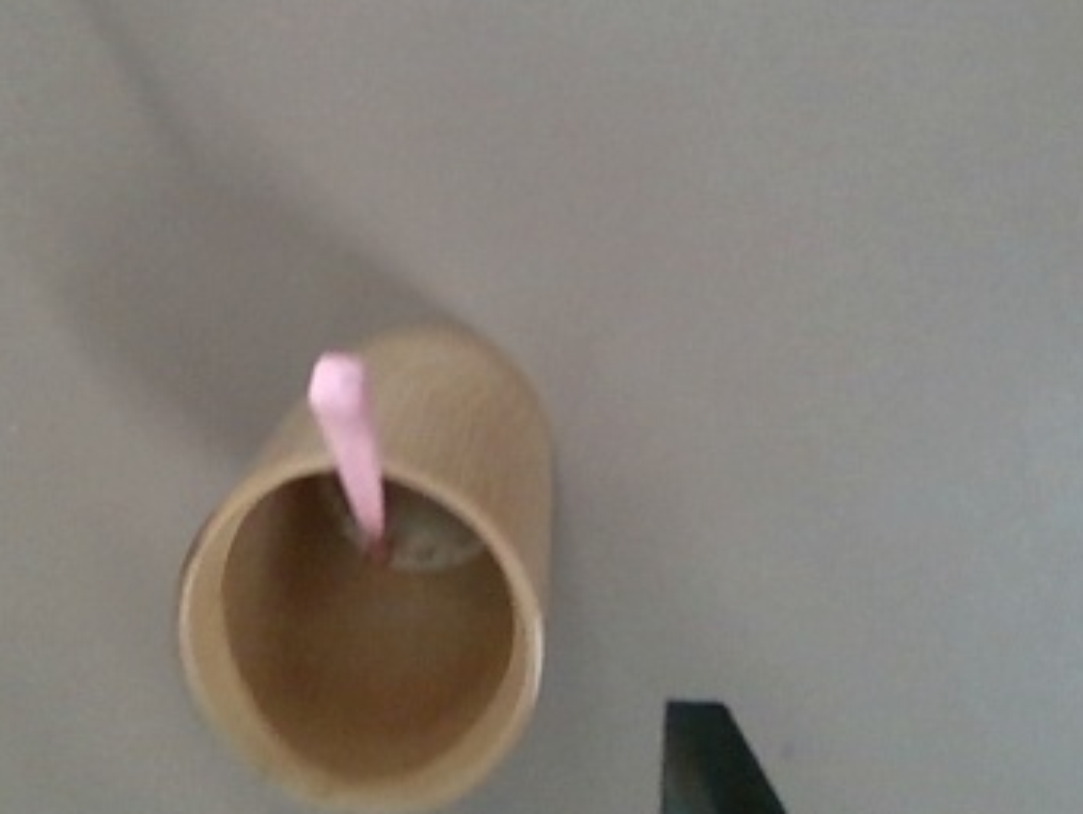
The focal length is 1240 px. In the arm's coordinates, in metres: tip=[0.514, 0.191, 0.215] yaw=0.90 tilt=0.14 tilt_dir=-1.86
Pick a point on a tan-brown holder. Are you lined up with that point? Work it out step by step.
Tan-brown holder: pixel (373, 687)
Spot straight below the gripper: (393, 493)
Gap right in the picture: about -0.011 m
Gap up in the picture: about -0.066 m
Picture right, in the arm's axes = (cos(yaw), sin(yaw)) = (cos(0.90), sin(0.90)) = (0.622, 0.783)
Picture up, in the arm's axes = (-sin(yaw), cos(yaw)) = (-0.783, 0.622)
Move = gap right * picture right + gap up * picture up = -0.011 * (0.622, 0.783) + (-0.066) * (-0.783, 0.622) = (0.045, -0.050) m
New position = tip + move = (0.514, 0.191) + (0.045, -0.050) = (0.559, 0.141) m
Distance to move = sqrt(0.045^2 + (-0.050)^2) = 0.067 m
Lined up (within 0.02 m)? 0.067 >= 0.02, so no
